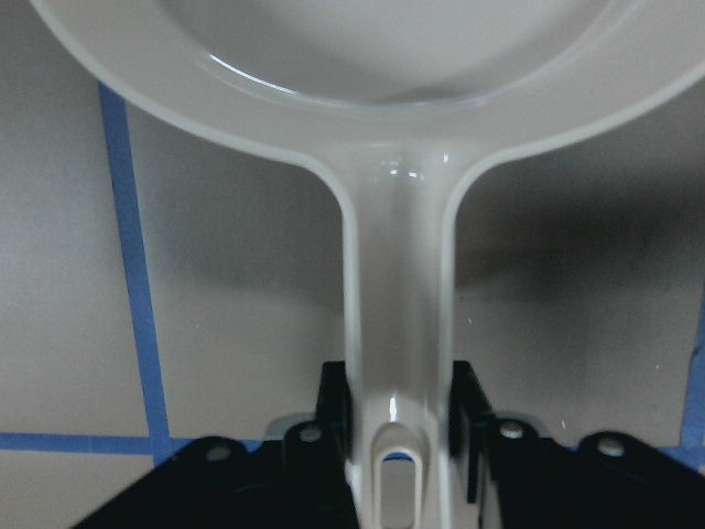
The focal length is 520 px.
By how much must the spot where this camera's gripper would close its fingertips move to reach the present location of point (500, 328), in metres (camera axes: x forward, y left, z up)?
(0.055, -0.046, 0.011)

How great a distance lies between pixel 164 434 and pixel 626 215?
0.719ft

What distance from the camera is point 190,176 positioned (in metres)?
0.20

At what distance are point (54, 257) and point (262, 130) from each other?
0.12 m

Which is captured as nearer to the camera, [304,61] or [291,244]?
[304,61]

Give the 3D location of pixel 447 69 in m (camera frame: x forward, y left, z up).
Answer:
(0.177, -0.030, 0.066)

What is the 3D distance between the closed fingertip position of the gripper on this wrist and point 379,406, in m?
0.008

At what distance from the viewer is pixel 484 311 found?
0.21m

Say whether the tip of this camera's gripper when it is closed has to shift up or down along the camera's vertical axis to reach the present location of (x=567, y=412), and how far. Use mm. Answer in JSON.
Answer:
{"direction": "down", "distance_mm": 26}

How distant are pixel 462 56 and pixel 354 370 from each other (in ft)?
0.36

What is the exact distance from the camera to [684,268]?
0.20 metres

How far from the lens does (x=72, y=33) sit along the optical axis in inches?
5.36

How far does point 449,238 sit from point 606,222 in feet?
0.29

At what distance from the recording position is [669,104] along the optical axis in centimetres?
18.9

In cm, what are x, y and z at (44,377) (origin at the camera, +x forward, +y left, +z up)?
(23.2, 14.3, -5.2)

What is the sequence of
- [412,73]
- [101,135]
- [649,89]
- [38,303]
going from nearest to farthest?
[649,89] < [412,73] < [101,135] < [38,303]

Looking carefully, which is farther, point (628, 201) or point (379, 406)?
point (628, 201)

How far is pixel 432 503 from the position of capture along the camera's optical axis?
156mm

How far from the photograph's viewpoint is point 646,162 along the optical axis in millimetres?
194

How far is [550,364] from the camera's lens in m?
0.22

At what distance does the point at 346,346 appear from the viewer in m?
0.15

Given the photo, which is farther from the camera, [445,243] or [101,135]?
[101,135]

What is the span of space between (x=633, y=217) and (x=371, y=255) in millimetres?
113

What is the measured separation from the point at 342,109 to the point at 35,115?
12.3 cm

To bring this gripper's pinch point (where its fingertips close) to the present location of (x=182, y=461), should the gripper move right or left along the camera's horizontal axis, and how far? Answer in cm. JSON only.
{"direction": "left", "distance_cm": 4.7}

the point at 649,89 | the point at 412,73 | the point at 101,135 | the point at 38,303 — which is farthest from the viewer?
the point at 38,303

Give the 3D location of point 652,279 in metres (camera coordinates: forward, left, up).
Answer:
(0.205, -0.116, -0.006)
